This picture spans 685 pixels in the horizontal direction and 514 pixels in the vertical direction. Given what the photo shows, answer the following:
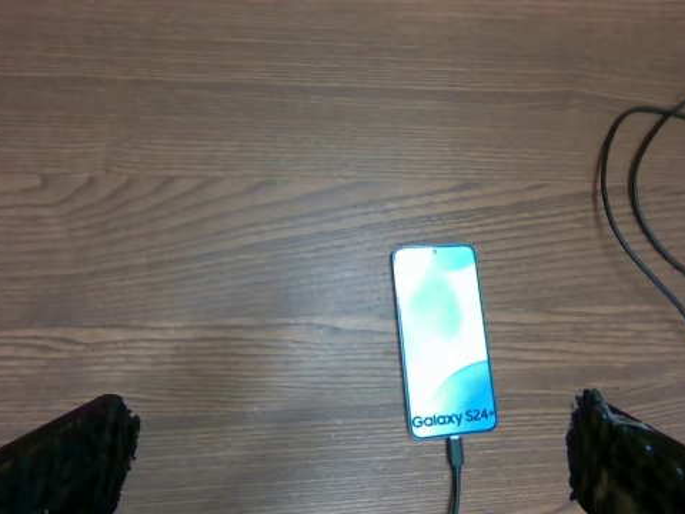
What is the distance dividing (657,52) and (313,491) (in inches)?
22.24

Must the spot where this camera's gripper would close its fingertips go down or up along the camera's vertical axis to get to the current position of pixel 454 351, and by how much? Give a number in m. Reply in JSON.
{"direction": "down", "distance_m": 0.046}

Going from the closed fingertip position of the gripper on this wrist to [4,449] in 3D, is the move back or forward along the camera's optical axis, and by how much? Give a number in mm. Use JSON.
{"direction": "back", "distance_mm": 23}

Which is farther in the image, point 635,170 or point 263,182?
point 635,170

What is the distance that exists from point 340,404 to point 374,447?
44 millimetres

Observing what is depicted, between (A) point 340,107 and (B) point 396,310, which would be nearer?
(B) point 396,310

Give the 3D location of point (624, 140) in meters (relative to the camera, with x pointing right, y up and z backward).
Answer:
(0.289, 0.119, -0.463)

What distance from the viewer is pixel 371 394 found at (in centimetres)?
37.8

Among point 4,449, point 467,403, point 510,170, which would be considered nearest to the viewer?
point 4,449

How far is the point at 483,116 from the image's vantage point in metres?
0.446

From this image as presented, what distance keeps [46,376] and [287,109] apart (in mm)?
288

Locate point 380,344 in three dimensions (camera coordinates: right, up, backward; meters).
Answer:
(0.032, -0.073, -0.387)

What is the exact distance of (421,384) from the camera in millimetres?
377

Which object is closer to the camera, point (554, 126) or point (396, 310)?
point (396, 310)

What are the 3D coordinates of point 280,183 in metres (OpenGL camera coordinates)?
(-0.053, 0.063, -0.404)

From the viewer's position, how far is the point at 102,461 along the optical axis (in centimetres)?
8.7

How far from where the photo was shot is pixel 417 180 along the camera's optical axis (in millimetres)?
422

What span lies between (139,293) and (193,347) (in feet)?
0.199

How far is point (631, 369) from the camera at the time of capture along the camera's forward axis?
414 millimetres

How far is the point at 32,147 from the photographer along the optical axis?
1.255 ft

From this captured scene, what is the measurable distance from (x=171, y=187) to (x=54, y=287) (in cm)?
11.7

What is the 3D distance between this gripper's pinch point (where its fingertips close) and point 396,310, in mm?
302

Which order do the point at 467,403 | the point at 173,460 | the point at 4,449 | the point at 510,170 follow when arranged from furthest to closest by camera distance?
the point at 510,170, the point at 467,403, the point at 173,460, the point at 4,449

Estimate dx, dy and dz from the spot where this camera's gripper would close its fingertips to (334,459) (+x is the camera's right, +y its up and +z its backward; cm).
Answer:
(-0.8, -12.5, -26.9)

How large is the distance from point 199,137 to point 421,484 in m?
0.343

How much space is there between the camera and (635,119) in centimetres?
47.0

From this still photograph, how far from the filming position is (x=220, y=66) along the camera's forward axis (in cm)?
42.0
